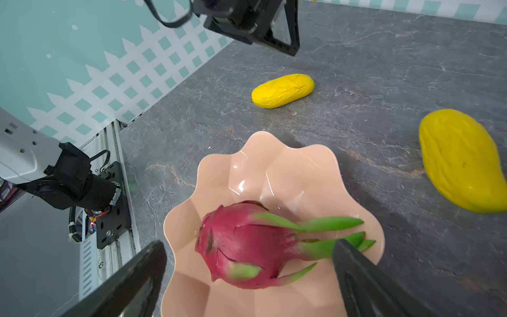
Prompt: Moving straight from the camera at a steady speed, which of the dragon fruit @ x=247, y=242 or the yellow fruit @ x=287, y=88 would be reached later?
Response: the yellow fruit

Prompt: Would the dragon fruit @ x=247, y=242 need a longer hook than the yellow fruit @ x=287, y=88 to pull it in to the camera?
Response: no

